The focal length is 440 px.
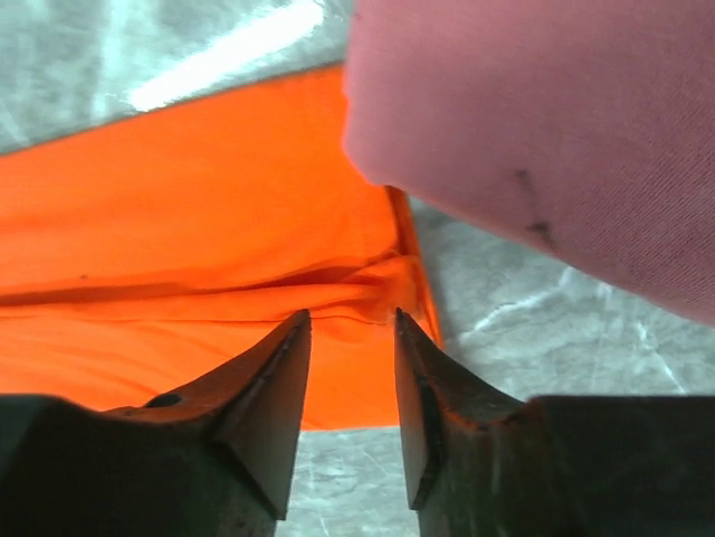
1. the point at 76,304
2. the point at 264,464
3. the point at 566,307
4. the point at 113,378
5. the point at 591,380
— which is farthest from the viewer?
the point at 113,378

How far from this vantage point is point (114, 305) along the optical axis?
0.749 ft

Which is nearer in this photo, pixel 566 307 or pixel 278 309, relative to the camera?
pixel 566 307

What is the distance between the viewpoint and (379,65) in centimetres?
9.8

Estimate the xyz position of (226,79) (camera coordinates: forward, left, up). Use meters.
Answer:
(0.155, 0.050, 0.066)

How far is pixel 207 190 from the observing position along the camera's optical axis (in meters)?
0.182

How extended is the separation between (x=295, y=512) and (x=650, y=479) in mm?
364

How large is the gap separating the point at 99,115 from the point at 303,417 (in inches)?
7.32

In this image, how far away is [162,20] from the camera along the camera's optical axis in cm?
14.7

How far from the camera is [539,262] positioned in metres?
0.175

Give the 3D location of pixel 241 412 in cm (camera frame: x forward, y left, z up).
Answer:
(7.3, 2.1, -2.4)

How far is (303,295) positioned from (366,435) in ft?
0.364

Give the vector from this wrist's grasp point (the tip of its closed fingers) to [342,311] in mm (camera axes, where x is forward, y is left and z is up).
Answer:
(53, 6, -2)

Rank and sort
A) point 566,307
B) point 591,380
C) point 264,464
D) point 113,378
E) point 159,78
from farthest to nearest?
point 113,378
point 591,380
point 566,307
point 159,78
point 264,464

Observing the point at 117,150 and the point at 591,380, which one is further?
the point at 591,380

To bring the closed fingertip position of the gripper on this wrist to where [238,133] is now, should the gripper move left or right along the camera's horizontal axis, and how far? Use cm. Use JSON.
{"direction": "left", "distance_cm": 4.3}

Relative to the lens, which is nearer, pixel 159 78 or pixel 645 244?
pixel 645 244

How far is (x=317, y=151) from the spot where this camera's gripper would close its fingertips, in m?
0.065

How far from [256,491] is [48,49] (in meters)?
0.173

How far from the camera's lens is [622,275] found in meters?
0.099

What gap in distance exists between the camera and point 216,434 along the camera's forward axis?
0.061m

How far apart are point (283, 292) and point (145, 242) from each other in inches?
2.68

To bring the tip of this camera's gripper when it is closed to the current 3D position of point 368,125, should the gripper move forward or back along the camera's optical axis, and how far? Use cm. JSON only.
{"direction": "back", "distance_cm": 4.1}

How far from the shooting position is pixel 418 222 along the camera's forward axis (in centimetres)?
17.5

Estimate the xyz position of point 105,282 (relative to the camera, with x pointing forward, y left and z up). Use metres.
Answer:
(0.221, 0.133, -0.008)

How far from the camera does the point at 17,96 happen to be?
172 mm

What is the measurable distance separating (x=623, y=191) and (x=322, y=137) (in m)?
0.106
